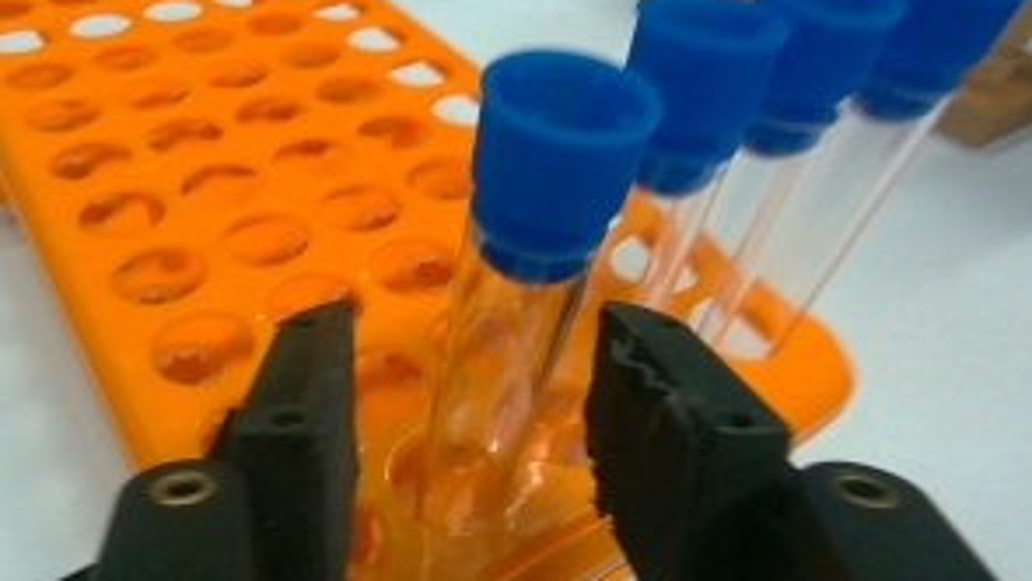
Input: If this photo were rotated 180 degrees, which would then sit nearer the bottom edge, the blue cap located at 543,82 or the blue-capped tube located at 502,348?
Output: the blue cap
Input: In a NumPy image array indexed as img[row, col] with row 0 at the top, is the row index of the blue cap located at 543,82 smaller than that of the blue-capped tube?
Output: yes
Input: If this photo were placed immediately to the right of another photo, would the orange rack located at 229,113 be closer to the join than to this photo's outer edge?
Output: yes
